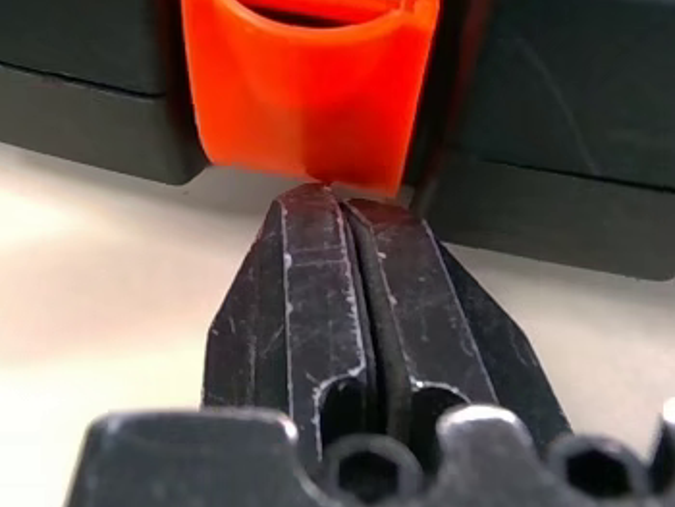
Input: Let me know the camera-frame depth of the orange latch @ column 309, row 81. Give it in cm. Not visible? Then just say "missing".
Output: 7.7 cm
